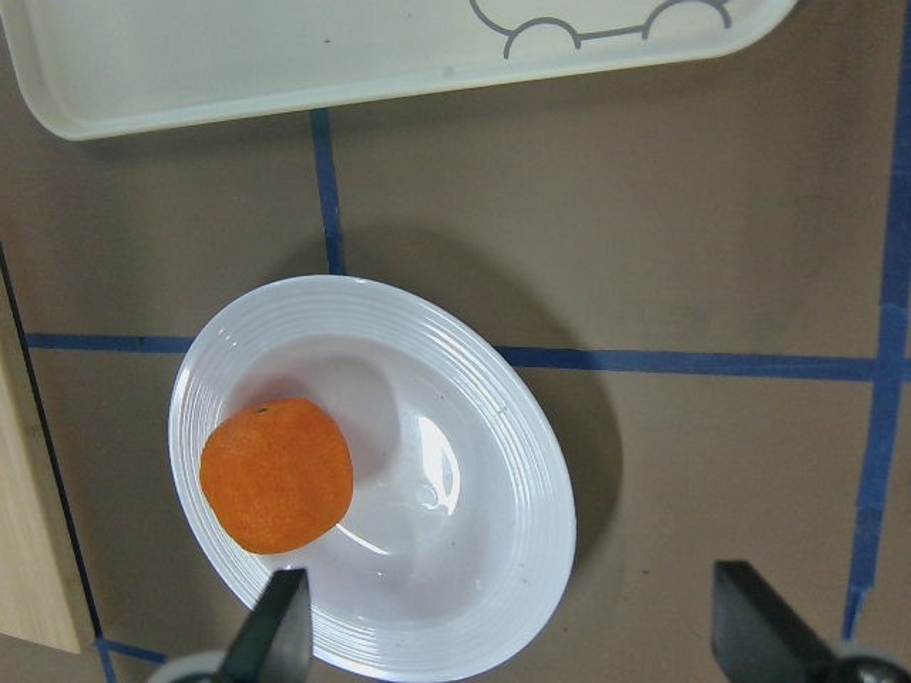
L/R of the orange w.r.t. gripper: Left
L/R of the white round plate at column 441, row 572 w.r.t. gripper: Left
gripper advance to level with the orange: 14.2 centimeters
remaining stroke from the jaw tips to the white round plate: 18.2 centimeters
